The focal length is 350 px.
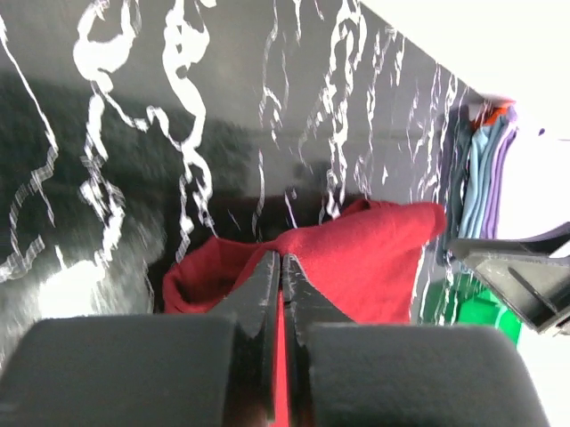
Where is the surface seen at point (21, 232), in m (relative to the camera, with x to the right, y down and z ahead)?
(-0.111, 0.007, 0.144)

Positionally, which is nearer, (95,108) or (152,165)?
(95,108)

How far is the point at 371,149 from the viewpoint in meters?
0.316

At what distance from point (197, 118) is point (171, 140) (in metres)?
0.020

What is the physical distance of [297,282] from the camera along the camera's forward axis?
0.106 meters

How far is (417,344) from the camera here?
0.108ft

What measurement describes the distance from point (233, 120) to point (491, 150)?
1.373 feet

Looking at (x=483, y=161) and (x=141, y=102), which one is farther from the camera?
(x=483, y=161)

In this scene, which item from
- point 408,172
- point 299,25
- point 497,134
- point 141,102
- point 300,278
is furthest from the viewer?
point 497,134

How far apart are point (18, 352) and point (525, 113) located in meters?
0.615

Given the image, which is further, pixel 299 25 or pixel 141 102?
pixel 299 25

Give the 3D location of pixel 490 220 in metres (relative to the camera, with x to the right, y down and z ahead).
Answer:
(0.291, 0.005, 0.492)

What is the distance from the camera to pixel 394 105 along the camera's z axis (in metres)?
0.328

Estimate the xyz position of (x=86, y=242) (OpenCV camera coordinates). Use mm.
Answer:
(-94, 12, 162)

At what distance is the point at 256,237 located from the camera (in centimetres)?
23.7

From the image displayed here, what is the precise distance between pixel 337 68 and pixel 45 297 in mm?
237

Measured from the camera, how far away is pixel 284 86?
230 mm

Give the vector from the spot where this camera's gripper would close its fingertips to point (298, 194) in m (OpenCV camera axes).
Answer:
(0.011, -0.036, 0.109)

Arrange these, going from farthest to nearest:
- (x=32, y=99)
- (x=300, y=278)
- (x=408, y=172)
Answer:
(x=408, y=172) → (x=32, y=99) → (x=300, y=278)

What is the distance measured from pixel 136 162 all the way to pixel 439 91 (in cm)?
35.1

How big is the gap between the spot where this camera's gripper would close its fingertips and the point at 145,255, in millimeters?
81

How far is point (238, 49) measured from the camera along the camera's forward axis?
20.0 centimetres

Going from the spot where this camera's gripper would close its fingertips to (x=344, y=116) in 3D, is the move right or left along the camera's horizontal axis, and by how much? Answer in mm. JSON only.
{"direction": "right", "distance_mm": 49}

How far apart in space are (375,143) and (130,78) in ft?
0.722

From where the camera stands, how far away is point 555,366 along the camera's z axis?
0.702 meters

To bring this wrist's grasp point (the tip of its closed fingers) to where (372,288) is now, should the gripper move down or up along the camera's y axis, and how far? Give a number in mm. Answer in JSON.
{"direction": "down", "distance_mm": 45}

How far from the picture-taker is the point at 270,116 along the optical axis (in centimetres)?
22.6
